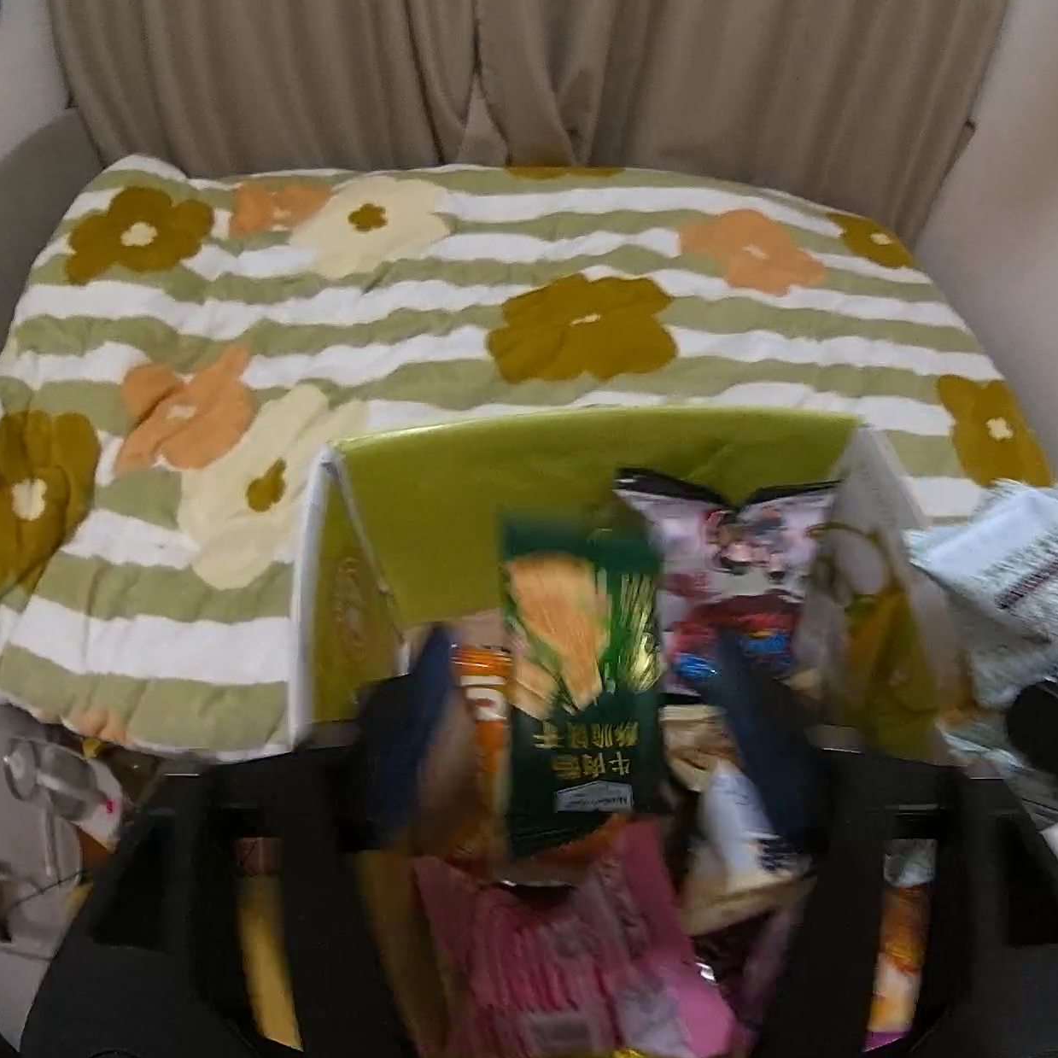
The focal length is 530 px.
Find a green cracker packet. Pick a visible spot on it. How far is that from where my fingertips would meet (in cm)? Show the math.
Where the fingertips would meet: at (583, 641), depth ≈ 13.1 cm
Green cracker packet: at (587, 752), depth ≈ 10.9 cm
Ahead = object depth − fingertip depth = 10.9 − 13.1 = -2.2 cm
Right of the fingertips ≈ 0.1 cm
Down from the fingertips ≈ 2.1 cm
Total distance = √(ahead² + right² + down²) = √((-2.2)² + 0.1² + 2.1²) = 3.0 cm
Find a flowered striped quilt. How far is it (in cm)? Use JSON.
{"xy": [202, 359], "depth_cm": 57.7}
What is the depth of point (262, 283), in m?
0.657
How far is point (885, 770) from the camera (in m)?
0.064
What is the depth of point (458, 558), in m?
0.243
